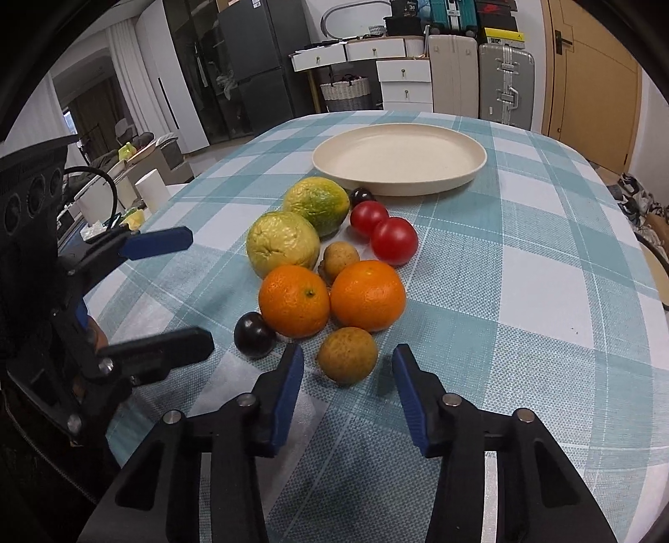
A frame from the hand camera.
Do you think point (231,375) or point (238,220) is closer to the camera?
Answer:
Point (231,375).
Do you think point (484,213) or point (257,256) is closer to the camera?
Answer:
Point (257,256).
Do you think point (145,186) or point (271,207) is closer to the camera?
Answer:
Point (271,207).
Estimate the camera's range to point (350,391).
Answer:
Its depth is about 4.8 inches.
